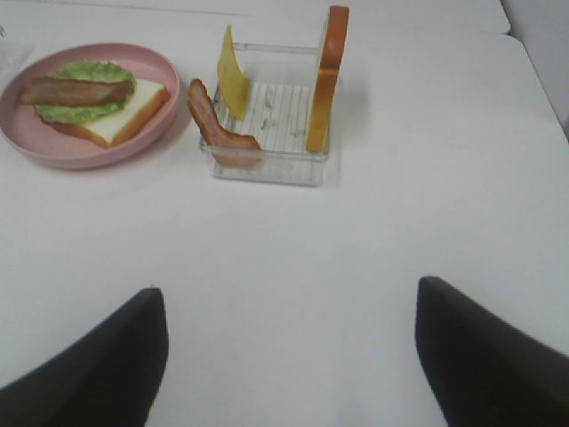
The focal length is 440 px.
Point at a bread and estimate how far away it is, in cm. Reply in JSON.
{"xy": [109, 131], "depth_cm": 48.3}
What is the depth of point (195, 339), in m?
0.362
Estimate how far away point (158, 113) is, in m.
0.527
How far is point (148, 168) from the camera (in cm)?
48.1
